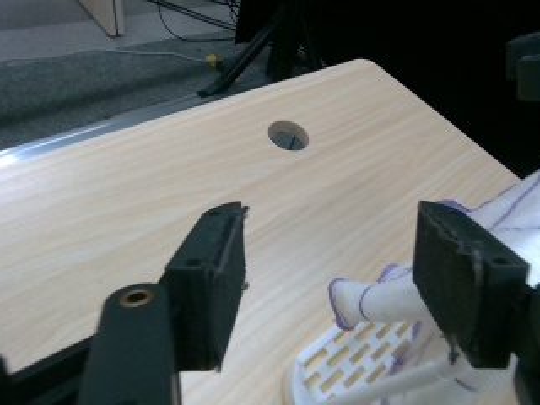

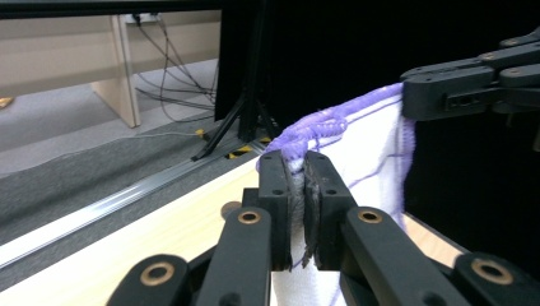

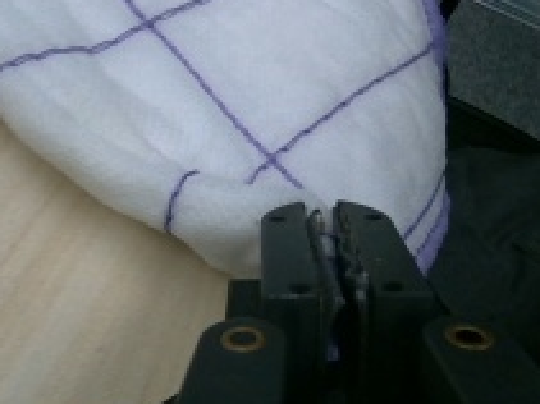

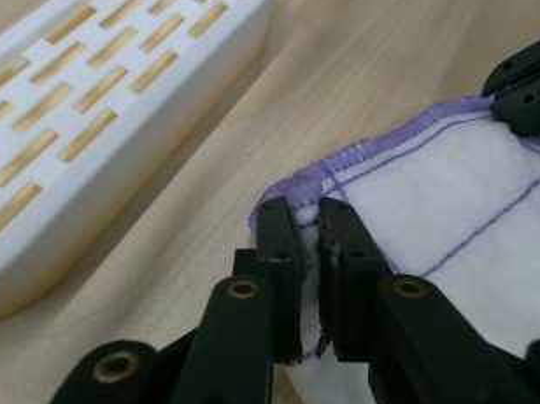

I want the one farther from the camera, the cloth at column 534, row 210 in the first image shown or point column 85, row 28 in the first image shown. point column 85, row 28 in the first image shown
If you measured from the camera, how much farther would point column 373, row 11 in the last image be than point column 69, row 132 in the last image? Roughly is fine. 0.05 m
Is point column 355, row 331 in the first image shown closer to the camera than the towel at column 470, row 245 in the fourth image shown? no
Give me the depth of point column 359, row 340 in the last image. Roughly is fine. 0.07 m
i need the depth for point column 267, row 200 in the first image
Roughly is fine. 0.36 m
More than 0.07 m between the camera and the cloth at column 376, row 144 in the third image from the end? yes
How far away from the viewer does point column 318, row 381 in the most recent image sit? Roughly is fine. 0.09 m
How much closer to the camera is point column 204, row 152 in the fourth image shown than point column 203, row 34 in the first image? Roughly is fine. 1.53 m
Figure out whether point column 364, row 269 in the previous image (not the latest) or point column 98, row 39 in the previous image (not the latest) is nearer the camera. point column 364, row 269 in the previous image (not the latest)
